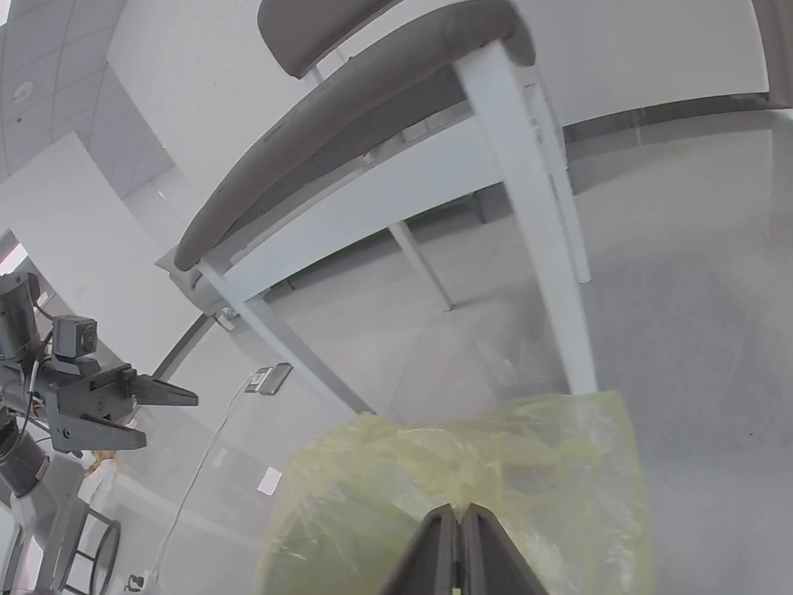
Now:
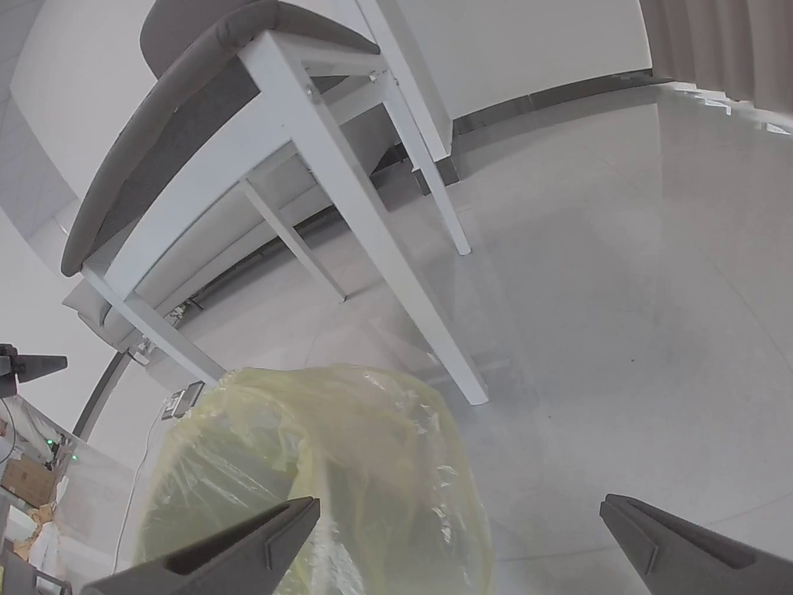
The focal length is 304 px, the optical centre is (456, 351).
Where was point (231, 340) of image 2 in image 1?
[324, 328]
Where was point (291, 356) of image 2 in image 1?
[391, 358]
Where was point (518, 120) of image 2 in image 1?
[628, 134]
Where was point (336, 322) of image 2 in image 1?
[441, 332]
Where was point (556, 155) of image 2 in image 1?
[675, 182]
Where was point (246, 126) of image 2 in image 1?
[442, 151]
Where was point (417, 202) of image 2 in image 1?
hidden
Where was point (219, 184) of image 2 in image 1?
[393, 209]
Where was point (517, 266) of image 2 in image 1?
[640, 306]
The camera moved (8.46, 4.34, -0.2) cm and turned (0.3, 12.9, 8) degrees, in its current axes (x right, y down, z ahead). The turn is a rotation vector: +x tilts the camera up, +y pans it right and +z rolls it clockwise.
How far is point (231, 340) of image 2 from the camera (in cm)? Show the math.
Match in image 1: (324, 328)
Lens distortion: too large to triangulate
Depth by eye ≈ 93.7 cm
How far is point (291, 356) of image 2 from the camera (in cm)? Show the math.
Match in image 1: (391, 358)
Lens distortion: too large to triangulate
Depth by eye ≈ 68.5 cm
